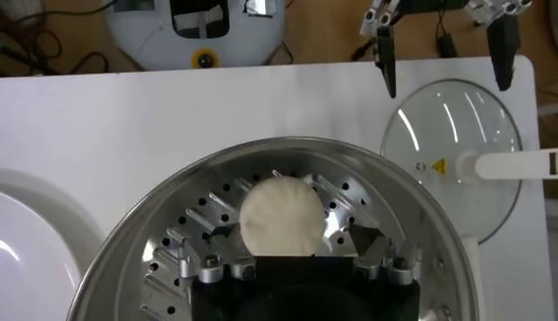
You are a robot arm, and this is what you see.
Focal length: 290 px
distance from camera to the baozi? Roughly is fine. Reply in plain English.
Estimated at 0.23 m.
